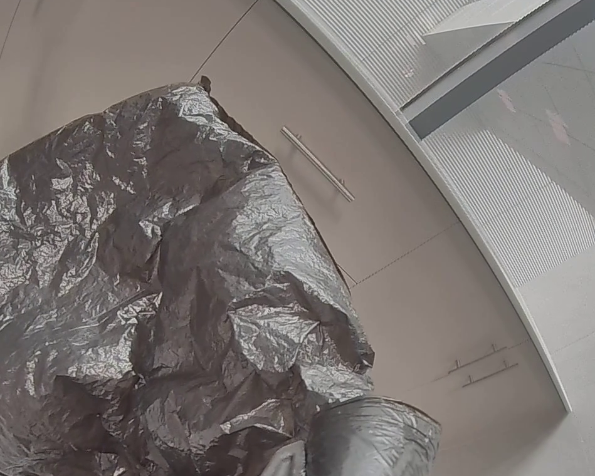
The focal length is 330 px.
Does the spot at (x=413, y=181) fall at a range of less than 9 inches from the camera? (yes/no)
No.
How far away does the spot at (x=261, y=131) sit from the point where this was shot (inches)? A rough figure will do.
19 inches.
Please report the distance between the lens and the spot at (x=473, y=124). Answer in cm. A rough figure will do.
86 centimeters.
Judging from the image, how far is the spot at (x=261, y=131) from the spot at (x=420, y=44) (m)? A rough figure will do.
0.60 meters.
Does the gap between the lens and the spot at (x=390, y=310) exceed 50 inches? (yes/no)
No.
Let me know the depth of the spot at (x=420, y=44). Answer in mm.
781 millimeters.
